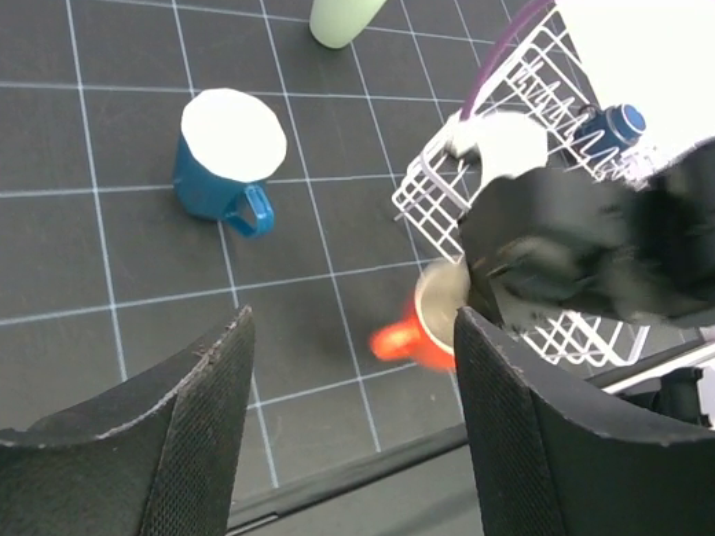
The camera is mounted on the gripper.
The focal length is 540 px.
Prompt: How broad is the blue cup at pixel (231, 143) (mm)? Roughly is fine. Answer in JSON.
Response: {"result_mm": 79}

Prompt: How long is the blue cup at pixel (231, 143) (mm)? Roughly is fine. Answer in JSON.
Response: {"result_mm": 115}

